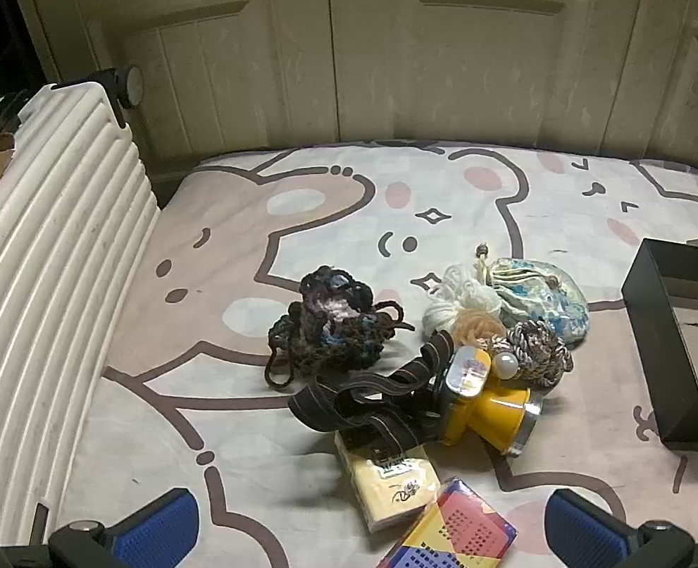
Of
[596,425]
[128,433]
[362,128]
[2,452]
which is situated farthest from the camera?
[362,128]

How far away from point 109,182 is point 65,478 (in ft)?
0.96

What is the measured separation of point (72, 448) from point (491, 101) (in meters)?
0.60

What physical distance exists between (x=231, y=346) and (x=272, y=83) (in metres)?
0.34

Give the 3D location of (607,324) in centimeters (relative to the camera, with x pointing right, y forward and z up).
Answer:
(23.9, 44.6, -3.1)

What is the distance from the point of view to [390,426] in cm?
33.1

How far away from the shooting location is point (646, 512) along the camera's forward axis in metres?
0.31

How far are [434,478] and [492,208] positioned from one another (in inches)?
13.12

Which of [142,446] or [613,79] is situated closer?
[142,446]

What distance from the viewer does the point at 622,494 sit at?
0.33 metres

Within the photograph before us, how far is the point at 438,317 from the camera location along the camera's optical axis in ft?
1.38

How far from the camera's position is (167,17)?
1.748ft

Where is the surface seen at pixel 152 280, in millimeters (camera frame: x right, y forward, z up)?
(-208, 532, 8)

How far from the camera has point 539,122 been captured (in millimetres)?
626

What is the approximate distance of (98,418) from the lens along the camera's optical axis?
1.378ft

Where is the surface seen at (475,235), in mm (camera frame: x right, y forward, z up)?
(129, 534, 53)

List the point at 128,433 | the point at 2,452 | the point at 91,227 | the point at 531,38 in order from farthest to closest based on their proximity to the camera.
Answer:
the point at 531,38 > the point at 91,227 > the point at 128,433 > the point at 2,452

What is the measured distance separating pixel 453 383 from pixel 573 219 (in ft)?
1.05

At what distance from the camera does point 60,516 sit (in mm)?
364

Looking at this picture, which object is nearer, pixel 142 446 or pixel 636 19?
pixel 142 446

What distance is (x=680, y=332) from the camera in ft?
1.14

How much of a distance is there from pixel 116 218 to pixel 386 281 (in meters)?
0.29

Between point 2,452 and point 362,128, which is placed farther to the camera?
point 362,128
